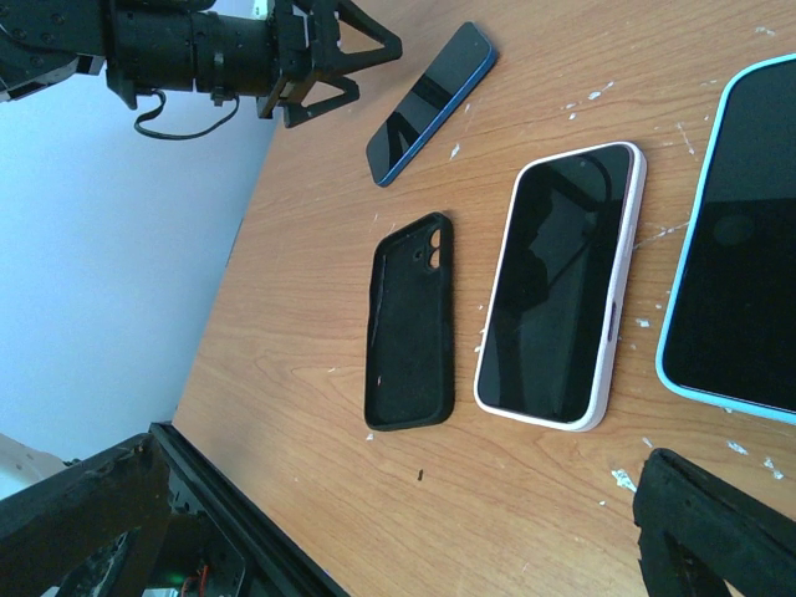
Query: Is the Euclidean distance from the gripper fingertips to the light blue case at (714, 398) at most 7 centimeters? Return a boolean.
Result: false
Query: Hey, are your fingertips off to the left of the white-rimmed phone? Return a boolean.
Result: true
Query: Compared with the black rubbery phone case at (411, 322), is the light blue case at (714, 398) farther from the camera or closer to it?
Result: closer
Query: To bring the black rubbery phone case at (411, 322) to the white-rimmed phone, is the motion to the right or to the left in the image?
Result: right
